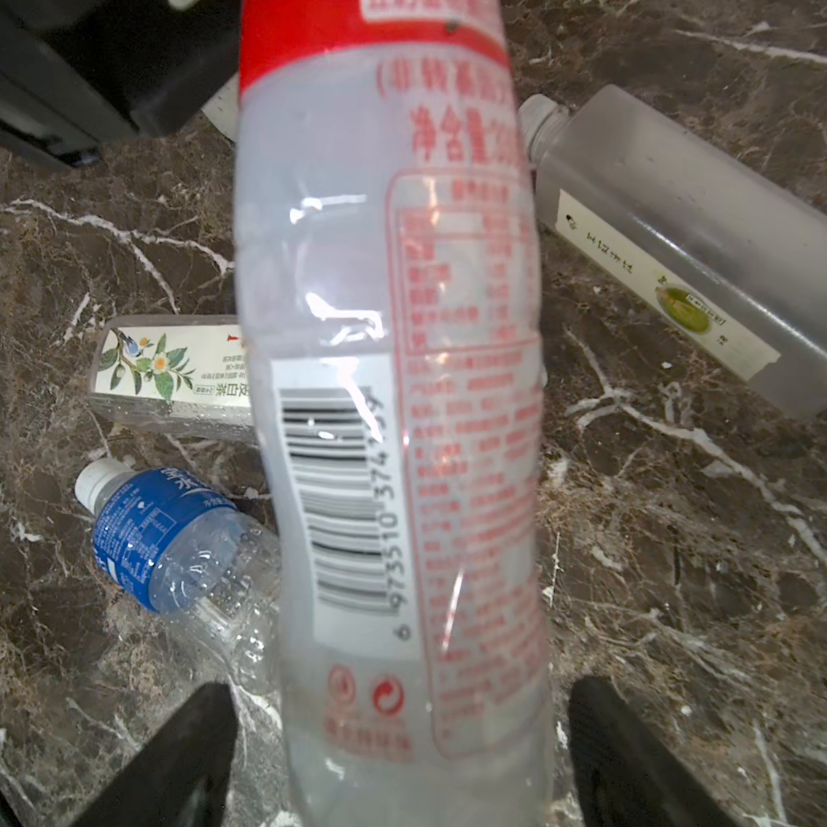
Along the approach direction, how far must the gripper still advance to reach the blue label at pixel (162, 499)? About 14.9 centimeters along the axis.
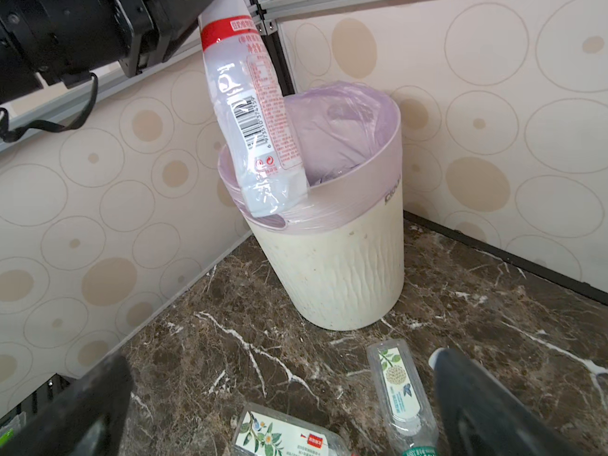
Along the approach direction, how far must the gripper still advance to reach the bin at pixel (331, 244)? About 25.9 centimeters along the axis.
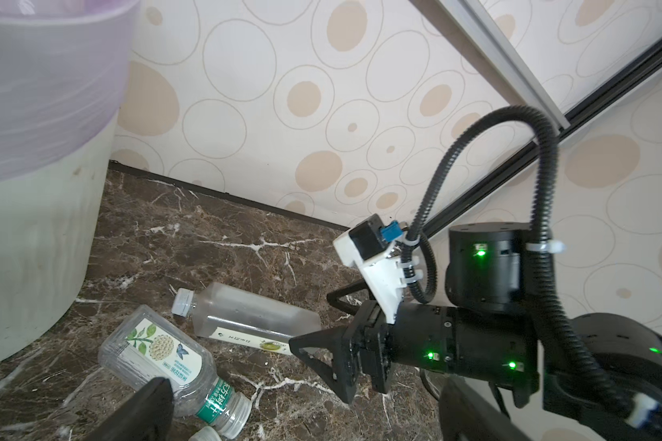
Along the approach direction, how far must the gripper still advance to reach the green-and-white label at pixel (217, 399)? About 12.5 centimeters along the axis.
